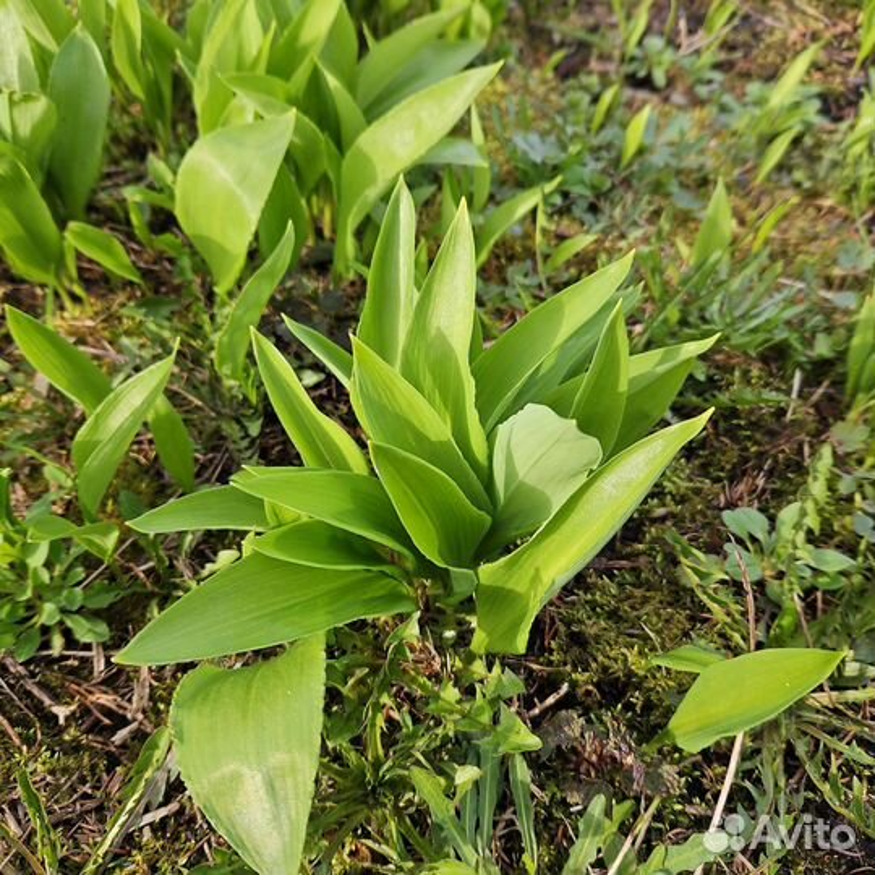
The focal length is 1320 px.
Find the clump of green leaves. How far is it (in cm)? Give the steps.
Location: (425, 473)
Opposite edges: (177, 712), (629, 264)
Size in the image = √((629 - 177)² + (712 - 264)²) = 636 px
Physical size ≈ 28.5 cm
Depth = focal length × physical size / size in the image = 1320 × 28.5 / 636 = 59.2 cm
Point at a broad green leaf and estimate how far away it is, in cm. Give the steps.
Location: (263, 611)
Opposite edges: (117, 657), (399, 582)
Size in the image = √((399 - 117)² + (657 - 582)²) = 292 px
Physical size ≈ 12.8 cm
Depth = focal length × physical size / size in the image = 1320 × 12.8 / 292 = 57.9 cm
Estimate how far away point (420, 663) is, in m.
0.64
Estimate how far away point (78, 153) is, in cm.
75.9
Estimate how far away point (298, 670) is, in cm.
56.9
